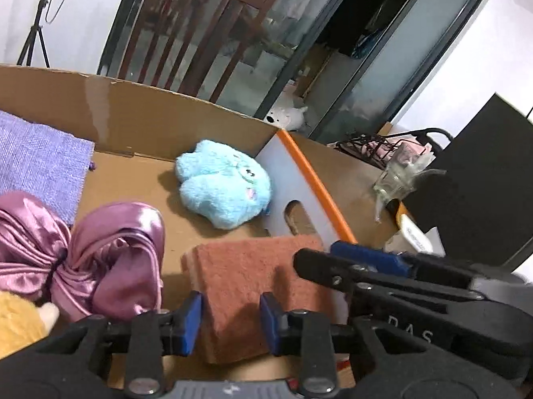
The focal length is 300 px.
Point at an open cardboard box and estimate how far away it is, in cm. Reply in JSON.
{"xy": [153, 106], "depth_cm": 24.2}
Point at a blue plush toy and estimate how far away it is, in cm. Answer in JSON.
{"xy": [224, 188], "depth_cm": 24.3}
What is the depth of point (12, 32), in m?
1.004
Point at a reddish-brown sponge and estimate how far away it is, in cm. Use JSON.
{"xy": [254, 278], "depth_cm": 16.2}
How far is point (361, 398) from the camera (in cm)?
5.3
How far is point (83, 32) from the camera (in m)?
1.205
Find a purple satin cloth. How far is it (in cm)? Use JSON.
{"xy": [73, 254], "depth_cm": 13.0}
